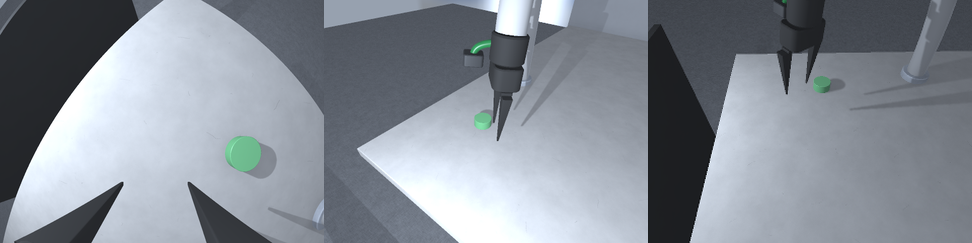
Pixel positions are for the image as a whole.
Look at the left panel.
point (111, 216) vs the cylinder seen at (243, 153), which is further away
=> Point (111, 216).
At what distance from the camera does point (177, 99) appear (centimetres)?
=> 24.8 centimetres.
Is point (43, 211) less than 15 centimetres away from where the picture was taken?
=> No.
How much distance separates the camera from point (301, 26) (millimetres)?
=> 1025 millimetres.
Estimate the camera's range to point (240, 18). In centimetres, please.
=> 107.6 centimetres.
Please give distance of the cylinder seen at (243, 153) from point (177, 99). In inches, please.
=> 5.2 inches.
